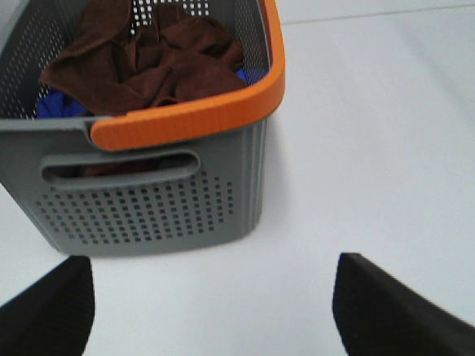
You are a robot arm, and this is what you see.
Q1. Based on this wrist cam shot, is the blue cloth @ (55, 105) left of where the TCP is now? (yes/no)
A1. Yes

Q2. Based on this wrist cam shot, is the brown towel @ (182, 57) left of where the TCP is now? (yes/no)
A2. Yes

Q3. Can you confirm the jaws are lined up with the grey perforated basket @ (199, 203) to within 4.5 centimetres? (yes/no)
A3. No

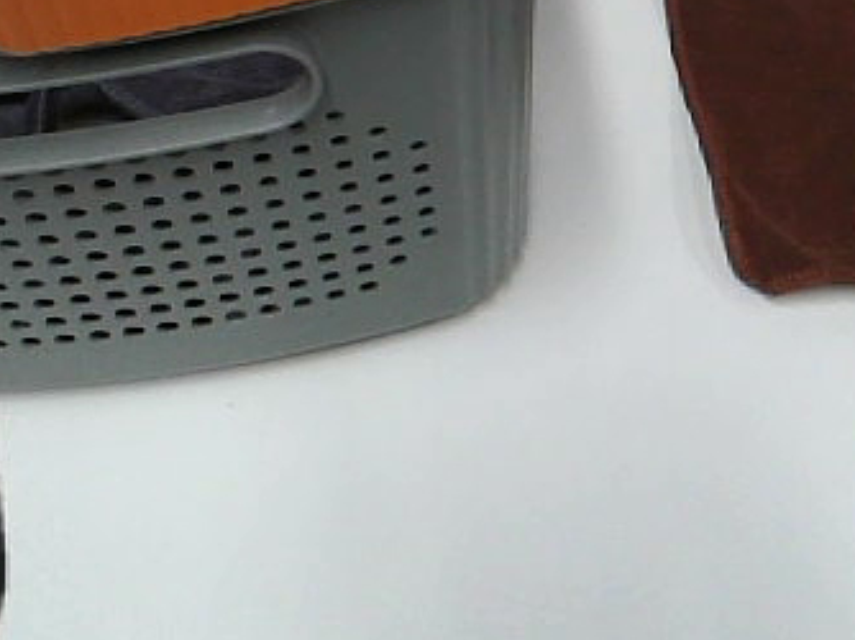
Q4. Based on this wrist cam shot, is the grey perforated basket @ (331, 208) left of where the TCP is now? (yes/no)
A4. Yes

